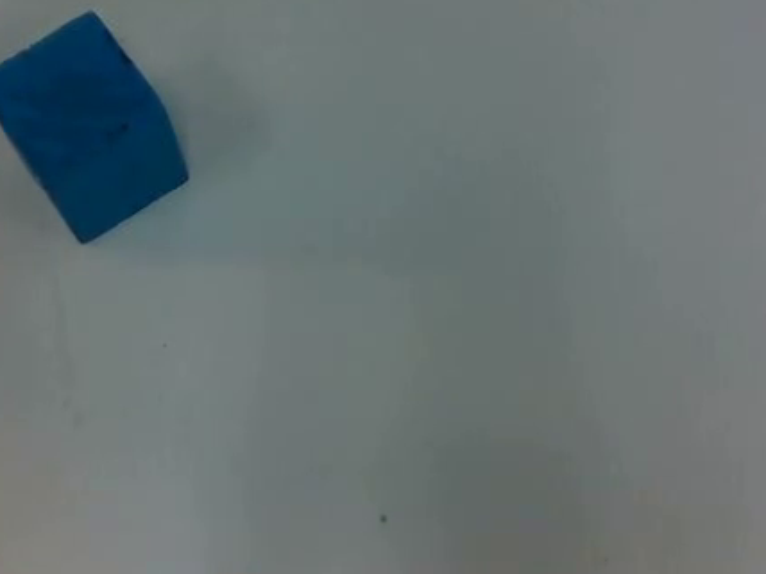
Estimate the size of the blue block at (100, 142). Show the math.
Physical size ≈ 6.7 cm
Opposite edges: (36, 45), (143, 206)
Size in the image = √((143 - 36)² + (206 - 45)²) = 193 px
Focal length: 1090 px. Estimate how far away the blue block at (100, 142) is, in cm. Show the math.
Distance from the camera = focal length × physical size / size in the image = 1090 × 6.7 / 193 = 37.8 cm
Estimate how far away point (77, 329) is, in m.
0.400
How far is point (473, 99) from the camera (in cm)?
42.7
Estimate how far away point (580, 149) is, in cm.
41.7
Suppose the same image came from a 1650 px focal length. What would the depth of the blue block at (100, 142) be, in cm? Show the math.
Distance from the camera = focal length × physical size / size in the image = 1650 × 6.7 / 193 = 57.3 cm
